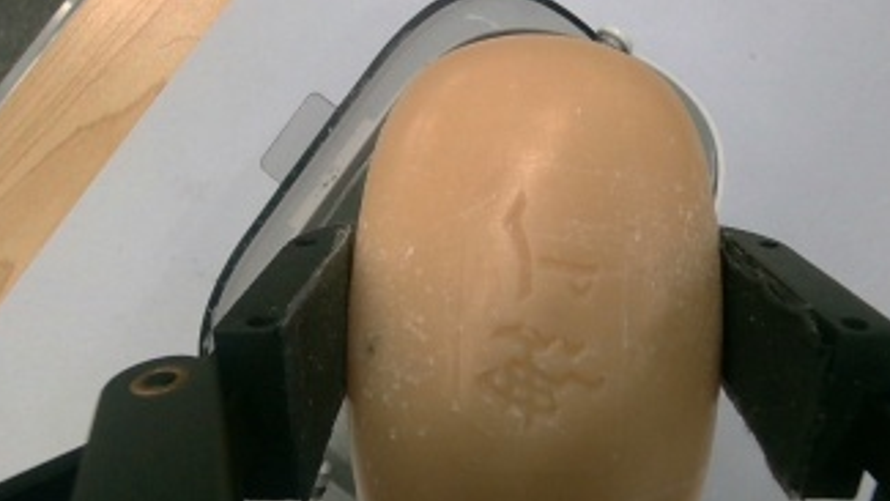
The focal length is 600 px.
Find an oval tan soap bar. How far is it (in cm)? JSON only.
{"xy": [535, 327], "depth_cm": 7.6}
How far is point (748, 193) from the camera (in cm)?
18.5
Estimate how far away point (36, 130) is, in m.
0.221
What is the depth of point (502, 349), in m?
0.076
